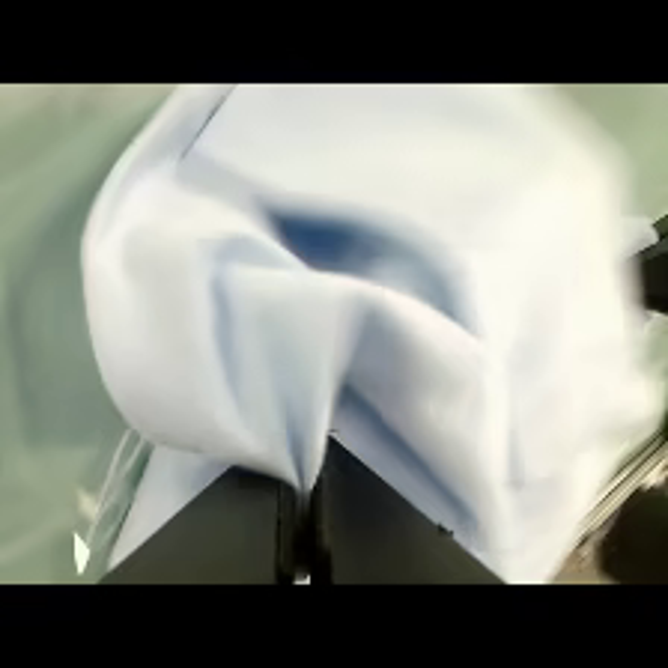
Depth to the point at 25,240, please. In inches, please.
8
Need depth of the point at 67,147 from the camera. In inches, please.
8
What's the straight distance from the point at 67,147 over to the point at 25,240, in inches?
1
